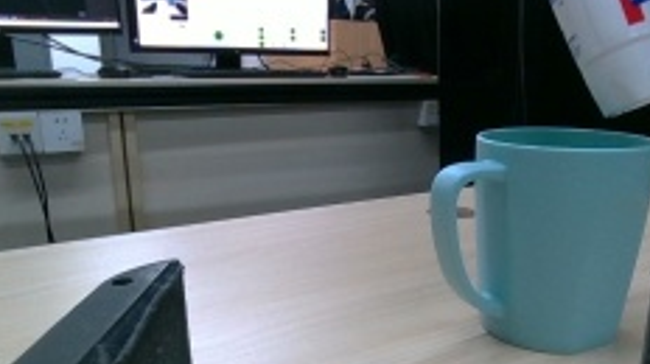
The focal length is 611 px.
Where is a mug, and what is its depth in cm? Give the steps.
Position in the image: (559, 236)
Endpoints: (429, 217), (636, 251)
Size in pixels = sqrt((636 - 429)^2 + (251 - 217)^2) = 210 px
Physical size: about 10.1 cm
Distance = focal length * physical size / size in pixels = 611 * 10.1 / 210 = 29.4 cm
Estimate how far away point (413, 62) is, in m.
1.944
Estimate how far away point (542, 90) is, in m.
1.334
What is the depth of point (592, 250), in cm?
27.6
